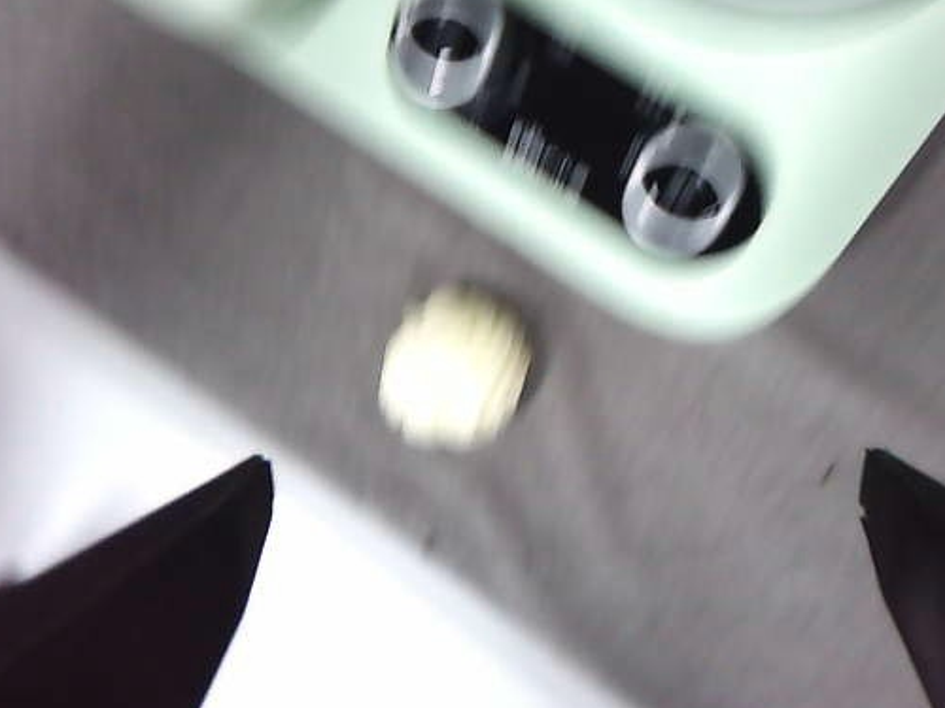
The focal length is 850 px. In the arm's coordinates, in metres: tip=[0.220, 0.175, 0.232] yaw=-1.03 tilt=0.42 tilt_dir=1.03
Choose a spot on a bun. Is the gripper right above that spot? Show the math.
Bun: at (454, 367)
Where the gripper would land: (677, 355)
Gap right in the image ≈ -0.080 m
Gap up in the image ≈ -0.005 m
Image right, in the arm's axes = (cos(yaw), sin(yaw)) = (cos(-1.03), sin(-1.03)) = (0.515, -0.857)
Image up, in the arm's axes = (-sin(yaw), cos(yaw)) = (0.857, 0.515)
Move = gap right × image right + gap up × image up = -0.080 × (0.515, -0.857) + (-0.005) × (0.857, 0.515) = (-0.045, 0.066) m
Target = tip + move = (0.220, 0.175) + (-0.045, 0.066) = (0.175, 0.241) m
Length of the move = √((-0.045)² + 0.066²) = 0.080 m
Lined up (within 0.02 m)? 0.080 ≥ 0.02, so no
